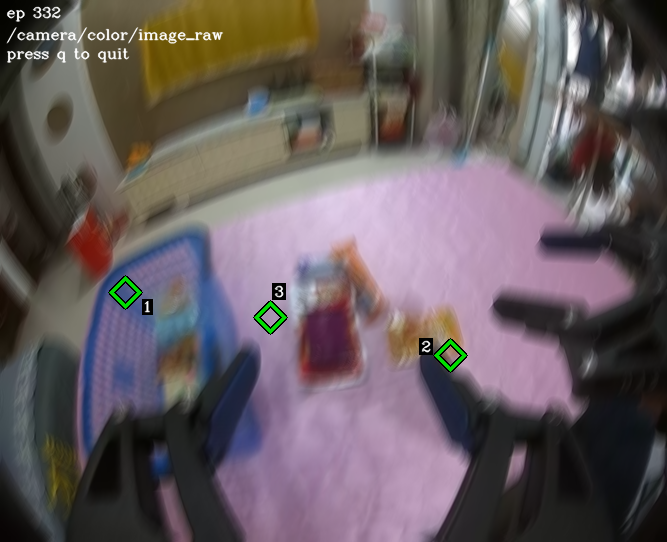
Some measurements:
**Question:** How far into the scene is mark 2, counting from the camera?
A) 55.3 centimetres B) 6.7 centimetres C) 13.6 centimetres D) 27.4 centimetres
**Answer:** D

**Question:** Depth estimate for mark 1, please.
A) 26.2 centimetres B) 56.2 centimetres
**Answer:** A

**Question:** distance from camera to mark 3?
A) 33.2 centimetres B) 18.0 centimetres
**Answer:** A

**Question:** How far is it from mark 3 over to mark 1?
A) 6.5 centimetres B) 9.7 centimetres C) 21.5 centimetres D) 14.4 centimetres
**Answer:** C

